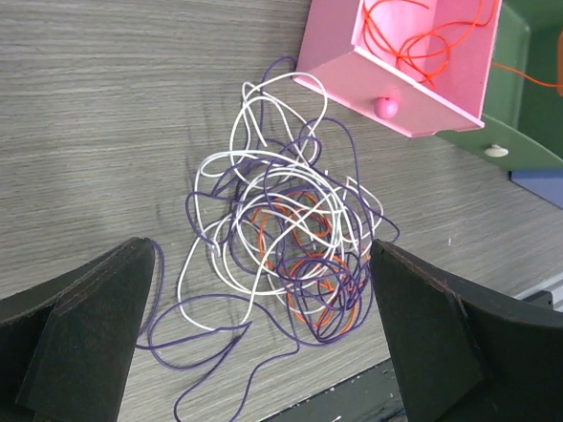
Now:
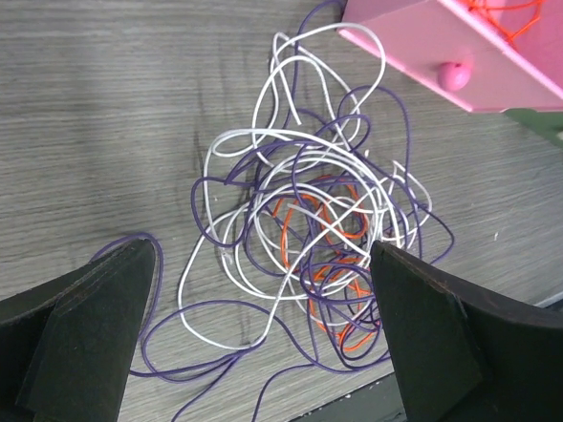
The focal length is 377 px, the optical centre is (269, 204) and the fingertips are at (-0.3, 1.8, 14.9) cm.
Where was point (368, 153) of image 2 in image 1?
[327, 172]
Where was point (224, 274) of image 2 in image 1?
[215, 274]
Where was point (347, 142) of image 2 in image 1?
[307, 163]
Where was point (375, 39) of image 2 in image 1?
[319, 83]
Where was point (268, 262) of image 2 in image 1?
[251, 263]
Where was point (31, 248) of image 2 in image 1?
[60, 252]
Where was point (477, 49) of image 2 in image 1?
[397, 85]
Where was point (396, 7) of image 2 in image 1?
[331, 58]
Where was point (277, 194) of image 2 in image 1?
[254, 204]
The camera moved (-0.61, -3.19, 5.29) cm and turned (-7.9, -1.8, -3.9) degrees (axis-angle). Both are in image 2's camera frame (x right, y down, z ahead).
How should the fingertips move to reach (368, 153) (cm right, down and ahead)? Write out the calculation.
Same point in image 1: (327, 172)
Lens distortion: small
Without the rotation = (327, 172) rotated by (7.9, 1.8, 3.9) degrees = (344, 123)
Disparity in y = 123 - 153 = -30 px
Pixels from centre = 123 - 204 = -81 px
Depth = (focal length * move down - pixels from centre * move ahead) / disparity = (377 * (-3.19) - (-81) * 5.29) / (-30) = (-1202.63 - (-428.49)) / (-30) = -774.14 / (-30) = 25.8 cm
Right of the camera = (x - centre x) * depth / focal length = (368 - 269) * 25.8 / 377 = 6.8 cm
Down from the camera = (y - centre y) * depth / focal length = (153 - 204) * 25.8 / 377 = -3.5 cm
Offset = (right, down, depth) - fingertips = (6.8, -3.5, 25.8) - (-0.3, 1.8, 14.9) = (7.1, -5.3, 10.9) cm
If I closed now, would that point be between the fingertips? no
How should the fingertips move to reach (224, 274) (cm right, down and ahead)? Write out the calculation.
Same point in image 1: (215, 274)
Lens distortion: small
Without the rotation = (215, 274) rotated by (7.9, 1.8, 3.9) degrees = (225, 218)
Disparity in y = 218 - 274 = -56 px
Pixels from centre = 218 - 204 = 14 px
Depth = (focal length * move down - pixels from centre * move ahead) / disparity = (377 * (-3.19) - 14 * 5.29) / (-56) = (-1202.63 - 74.06) / (-56) = -1276.69 / (-56) = 22.8 cm
Right of the camera = (x - centre x) * depth / focal length = (224 - 269) * 22.8 / 377 = -2.7 cm
Down from the camera = (y - centre y) * depth / focal length = (274 - 204) * 22.8 / 377 = 4.2 cm
Offset = (right, down, depth) - fingertips = (-2.7, 4.2, 22.8) - (-0.3, 1.8, 14.9) = (-2.4, 2.4, 7.9) cm
If I closed now, would that point be between the fingertips? no
